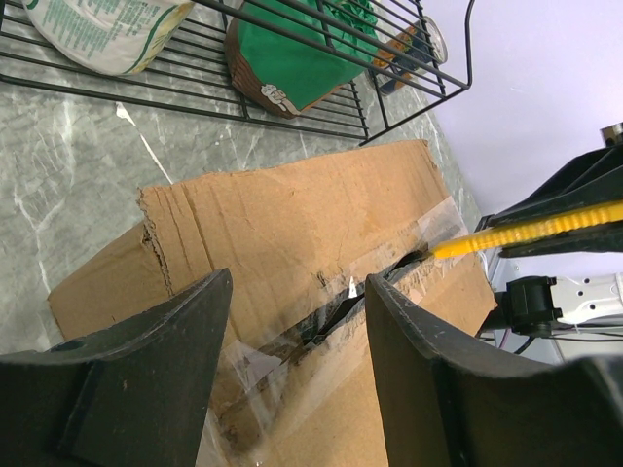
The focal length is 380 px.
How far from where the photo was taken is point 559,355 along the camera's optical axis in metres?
0.902

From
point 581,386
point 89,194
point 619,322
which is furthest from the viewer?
point 619,322

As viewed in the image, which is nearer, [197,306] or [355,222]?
[197,306]

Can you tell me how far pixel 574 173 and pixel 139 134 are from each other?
0.328 m

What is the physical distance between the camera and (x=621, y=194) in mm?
185

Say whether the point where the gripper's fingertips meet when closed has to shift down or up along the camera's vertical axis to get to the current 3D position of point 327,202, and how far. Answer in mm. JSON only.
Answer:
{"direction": "up", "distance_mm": 35}

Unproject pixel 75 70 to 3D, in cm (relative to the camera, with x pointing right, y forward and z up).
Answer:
(-18.5, 29.7, 13.0)

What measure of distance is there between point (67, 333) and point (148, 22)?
0.706ft

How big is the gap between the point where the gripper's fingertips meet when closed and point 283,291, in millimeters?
24

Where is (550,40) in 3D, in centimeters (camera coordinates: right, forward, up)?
(40.9, 64.2, 33.3)

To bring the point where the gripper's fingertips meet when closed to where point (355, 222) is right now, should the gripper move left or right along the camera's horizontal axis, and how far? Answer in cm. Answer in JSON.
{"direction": "right", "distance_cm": 3.2}

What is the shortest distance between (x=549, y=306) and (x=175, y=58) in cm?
58.2

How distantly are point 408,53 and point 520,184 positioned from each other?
1.333ft

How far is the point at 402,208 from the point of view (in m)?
0.254

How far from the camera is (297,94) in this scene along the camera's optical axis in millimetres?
393

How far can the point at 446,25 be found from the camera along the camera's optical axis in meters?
0.716

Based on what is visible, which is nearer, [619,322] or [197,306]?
[197,306]

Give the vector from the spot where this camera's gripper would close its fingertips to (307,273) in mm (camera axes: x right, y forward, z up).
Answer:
(4, 34, -1)

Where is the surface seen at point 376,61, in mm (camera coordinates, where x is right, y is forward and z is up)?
(105, 603, 277)

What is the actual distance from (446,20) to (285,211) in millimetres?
712

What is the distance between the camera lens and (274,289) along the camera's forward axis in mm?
168

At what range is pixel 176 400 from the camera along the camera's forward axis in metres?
0.096

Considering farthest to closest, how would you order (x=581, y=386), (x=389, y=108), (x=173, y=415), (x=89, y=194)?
(x=389, y=108) → (x=89, y=194) → (x=173, y=415) → (x=581, y=386)

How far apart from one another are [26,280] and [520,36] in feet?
2.592

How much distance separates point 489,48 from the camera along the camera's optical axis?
694 millimetres

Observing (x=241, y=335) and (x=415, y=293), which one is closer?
(x=241, y=335)

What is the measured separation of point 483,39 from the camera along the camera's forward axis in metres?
0.694
